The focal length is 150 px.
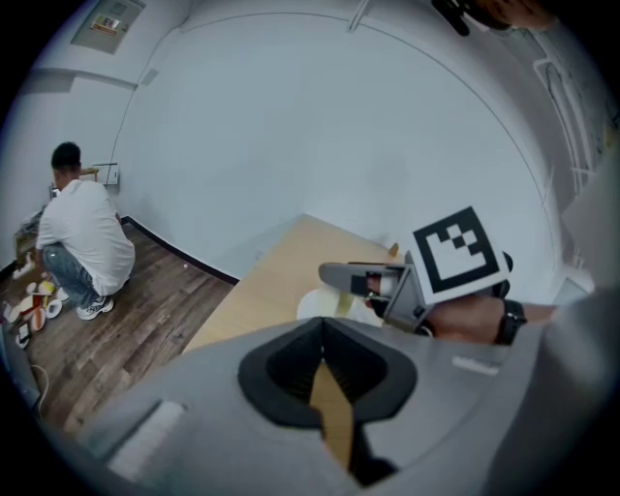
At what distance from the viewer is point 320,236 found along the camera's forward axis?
555 mm

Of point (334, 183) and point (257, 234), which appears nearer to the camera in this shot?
point (334, 183)

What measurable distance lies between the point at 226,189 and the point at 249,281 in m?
0.718

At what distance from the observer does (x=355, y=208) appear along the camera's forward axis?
28.76 inches

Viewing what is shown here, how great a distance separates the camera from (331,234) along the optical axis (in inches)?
24.52

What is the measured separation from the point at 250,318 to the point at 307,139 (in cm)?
75.5

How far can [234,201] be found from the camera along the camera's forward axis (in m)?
0.744

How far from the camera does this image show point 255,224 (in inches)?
31.08

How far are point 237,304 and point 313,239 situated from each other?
1.133ft

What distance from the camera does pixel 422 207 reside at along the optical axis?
70.1 centimetres

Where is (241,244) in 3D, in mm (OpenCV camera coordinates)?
(-442, -15, 841)

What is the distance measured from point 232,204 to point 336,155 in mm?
614

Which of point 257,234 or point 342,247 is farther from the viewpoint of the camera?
point 257,234

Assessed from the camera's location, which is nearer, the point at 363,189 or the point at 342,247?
the point at 342,247

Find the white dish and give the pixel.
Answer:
(319, 304)

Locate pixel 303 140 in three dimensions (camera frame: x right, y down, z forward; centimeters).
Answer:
(-4.9, -51.3, 61.4)

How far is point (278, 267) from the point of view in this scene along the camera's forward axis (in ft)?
0.993

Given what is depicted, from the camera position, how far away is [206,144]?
61.5cm
